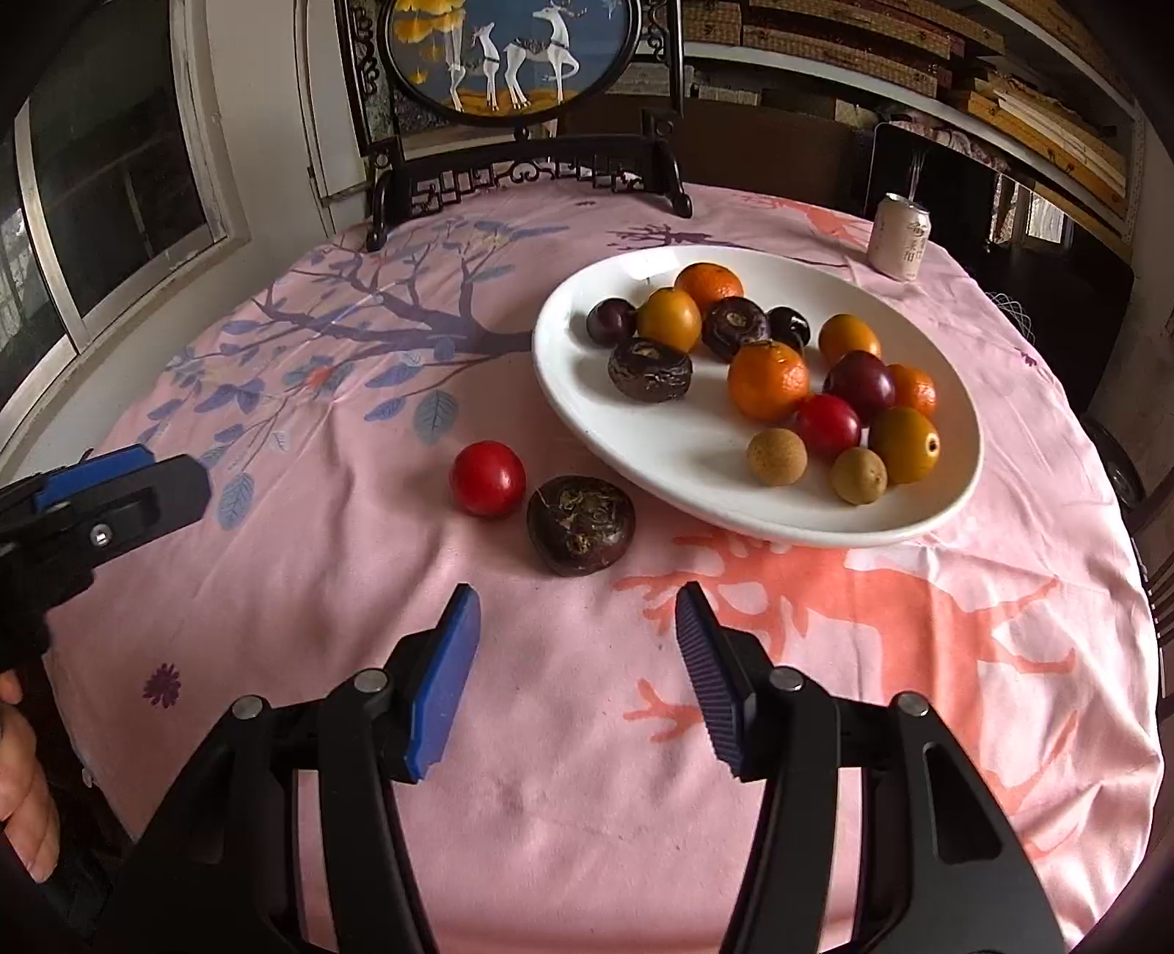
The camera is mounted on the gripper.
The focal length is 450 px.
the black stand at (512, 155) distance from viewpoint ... 44.8 cm
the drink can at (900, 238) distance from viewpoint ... 33.4 cm
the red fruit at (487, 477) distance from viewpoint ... 17.7 cm
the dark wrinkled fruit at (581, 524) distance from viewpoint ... 16.2 cm
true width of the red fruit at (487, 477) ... 3.2 cm
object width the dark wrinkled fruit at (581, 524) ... 4.0 cm
